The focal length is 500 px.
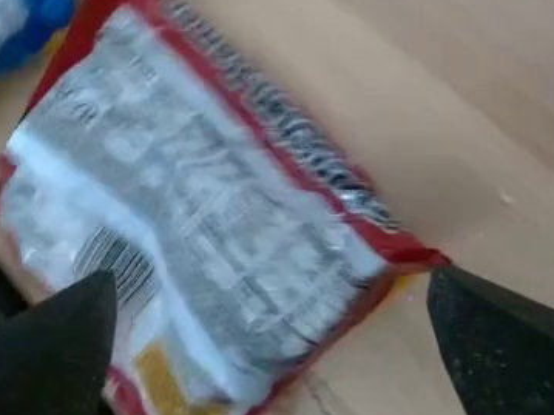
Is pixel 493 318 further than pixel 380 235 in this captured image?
No

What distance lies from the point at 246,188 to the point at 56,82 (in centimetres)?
8.7

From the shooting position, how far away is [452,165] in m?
0.14

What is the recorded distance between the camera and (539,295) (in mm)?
138

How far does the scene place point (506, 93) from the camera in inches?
5.26

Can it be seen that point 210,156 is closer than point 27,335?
No

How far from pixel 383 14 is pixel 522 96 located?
4.2 cm

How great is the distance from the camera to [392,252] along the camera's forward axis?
0.15 meters

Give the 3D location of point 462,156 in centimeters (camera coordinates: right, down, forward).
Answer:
(5.0, -1.4, 14.1)

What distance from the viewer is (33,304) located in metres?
0.23

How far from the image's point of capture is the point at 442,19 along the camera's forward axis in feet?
0.45

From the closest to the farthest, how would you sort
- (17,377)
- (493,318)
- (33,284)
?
(17,377) → (493,318) → (33,284)

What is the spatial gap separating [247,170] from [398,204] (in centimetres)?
4.7

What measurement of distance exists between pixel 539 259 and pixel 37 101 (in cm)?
17.5

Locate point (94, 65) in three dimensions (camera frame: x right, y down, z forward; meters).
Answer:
(-0.066, -0.052, 0.176)

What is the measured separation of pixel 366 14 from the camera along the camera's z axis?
14.5 centimetres

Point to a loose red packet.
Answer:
(198, 253)

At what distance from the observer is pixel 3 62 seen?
19.8 cm
